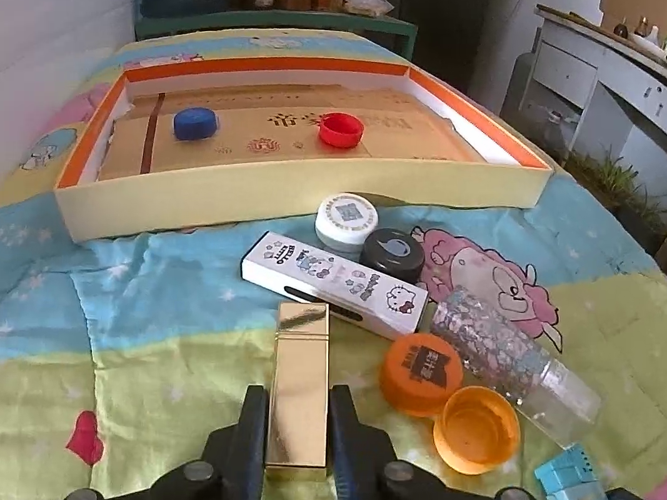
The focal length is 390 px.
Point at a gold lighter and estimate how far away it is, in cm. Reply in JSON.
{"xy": [299, 380], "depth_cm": 11.9}
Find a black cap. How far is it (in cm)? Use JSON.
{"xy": [392, 255], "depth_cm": 16.7}
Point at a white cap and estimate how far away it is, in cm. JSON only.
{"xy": [346, 221], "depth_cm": 17.9}
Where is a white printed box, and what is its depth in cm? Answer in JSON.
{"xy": [336, 284], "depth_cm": 15.5}
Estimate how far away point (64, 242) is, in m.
0.17
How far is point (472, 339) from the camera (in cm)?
13.8
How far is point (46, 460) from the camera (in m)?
0.10
